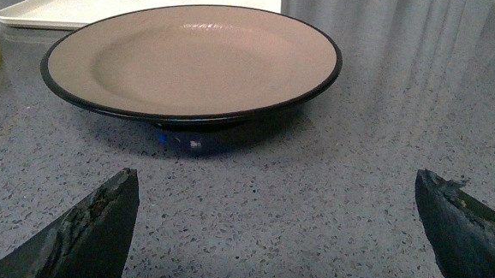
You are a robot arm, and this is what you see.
<question>Is the plate near (x=177, y=64) inside 10 cm of the manipulator's finger tips?</question>
<answer>no</answer>
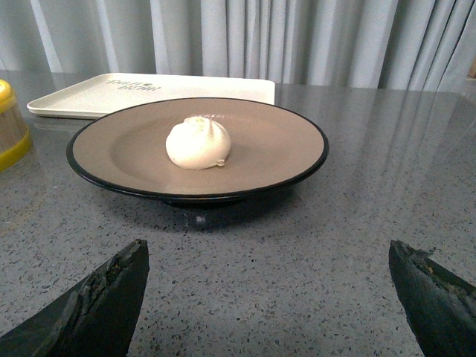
<question>Is the plate near (x=280, y=148) inside 25 cm of the manipulator's finger tips?</question>
<answer>yes</answer>
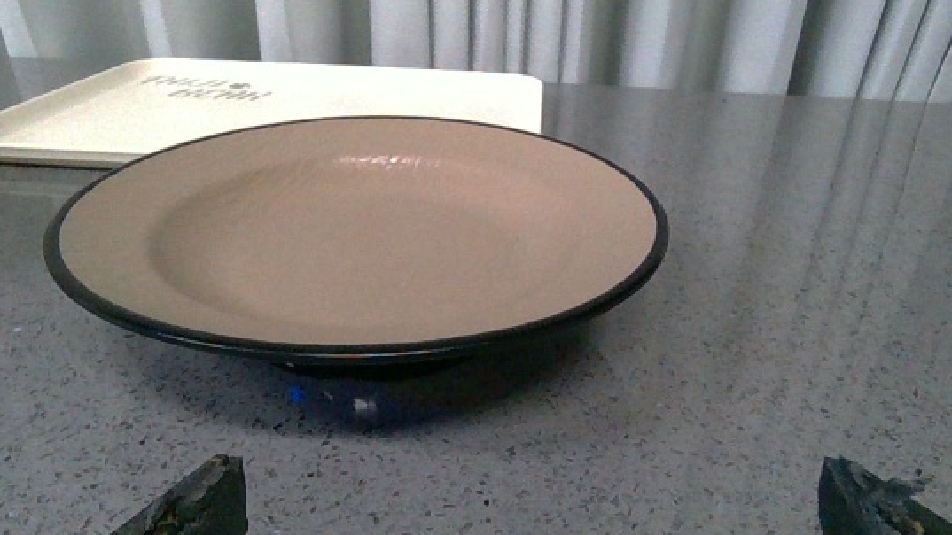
<question>Is the plate near (x=327, y=240) inside 30 cm of the manipulator's finger tips?</question>
<answer>yes</answer>
